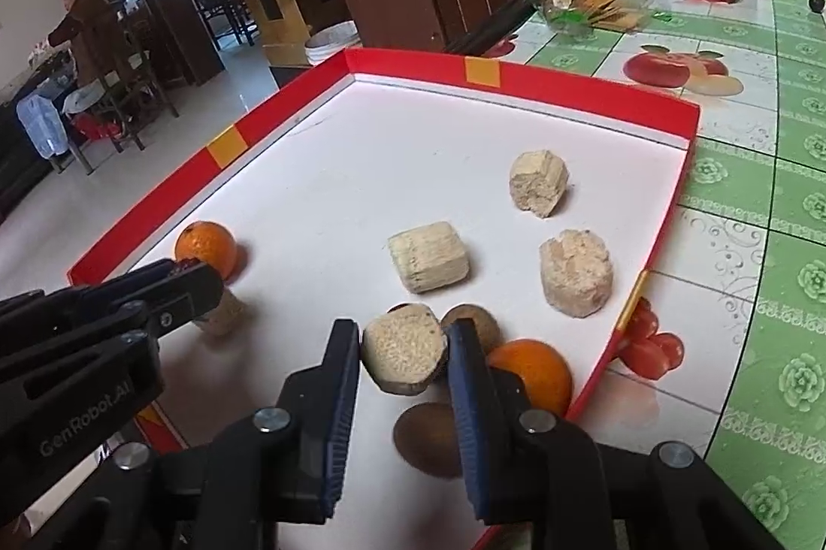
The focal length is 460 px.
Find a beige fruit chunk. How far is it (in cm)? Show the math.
Pixel: (574, 260)
Endpoints: (575, 230), (578, 317)
Apparent size = √((578 - 575)² + (317 - 230)²) = 87 px
Actual size ≈ 3.2 cm
Depth = focal length · actual size / apparent size = 460 · 3.2 / 87 = 16.9 cm
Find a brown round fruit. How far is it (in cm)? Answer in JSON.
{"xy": [424, 433], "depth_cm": 12.9}
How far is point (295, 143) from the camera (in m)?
0.306
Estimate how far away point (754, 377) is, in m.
0.120
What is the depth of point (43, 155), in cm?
285.5
